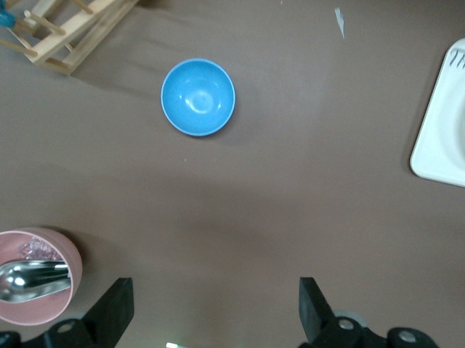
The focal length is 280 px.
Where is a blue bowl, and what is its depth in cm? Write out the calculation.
Position in the image: (197, 90)
Opposite edges: (198, 59), (198, 135)
Size in pixels = 135 - 59 = 76 px
Real size ≈ 13.8 cm
Distance = focal length * real size / size in pixels = 280 * 13.8 / 76 = 50.8 cm
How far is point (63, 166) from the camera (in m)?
0.591
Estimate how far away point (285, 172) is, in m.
0.580
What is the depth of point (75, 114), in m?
0.572
